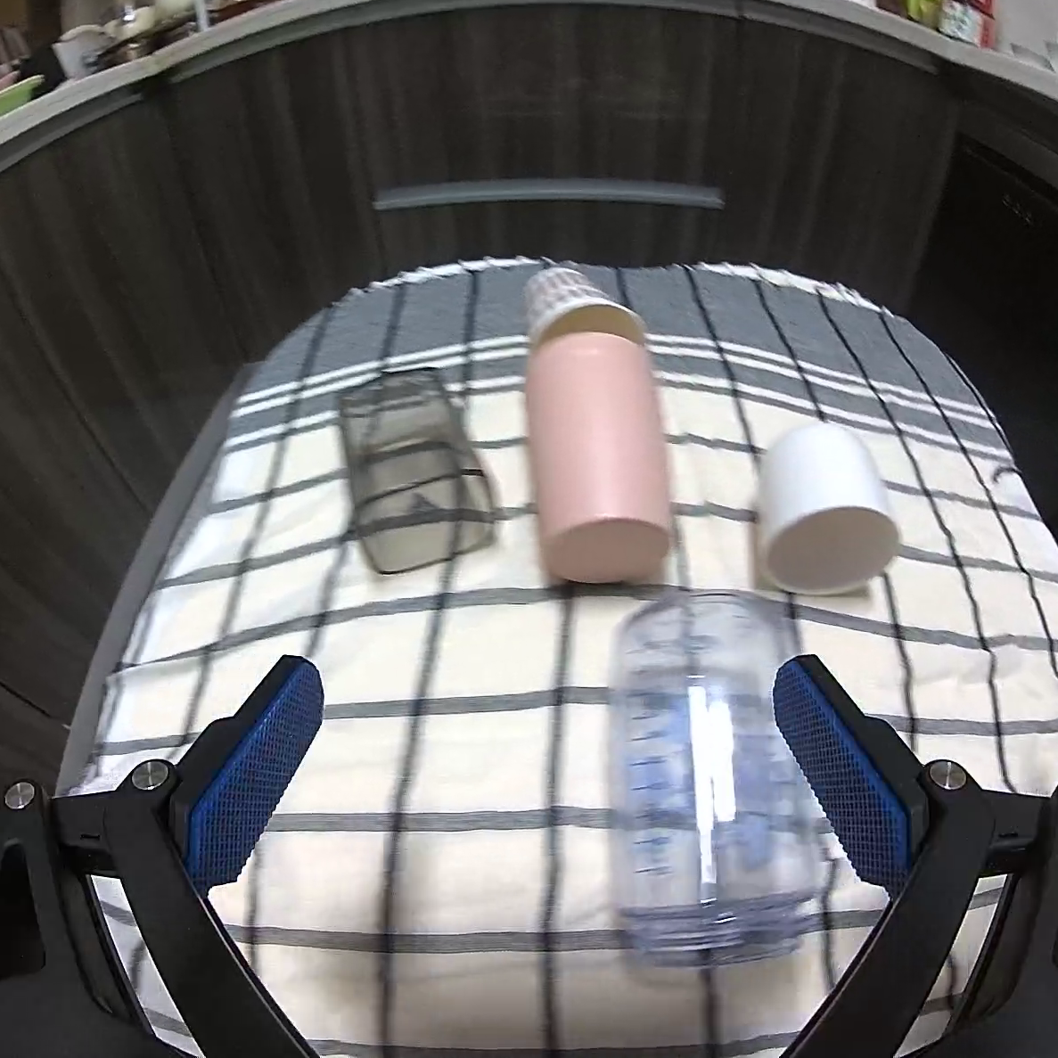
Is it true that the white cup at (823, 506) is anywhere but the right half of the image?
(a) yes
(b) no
b

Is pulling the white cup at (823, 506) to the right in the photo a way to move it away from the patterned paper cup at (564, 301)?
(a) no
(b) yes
b

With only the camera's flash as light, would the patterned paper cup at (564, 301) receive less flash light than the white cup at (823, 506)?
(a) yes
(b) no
a

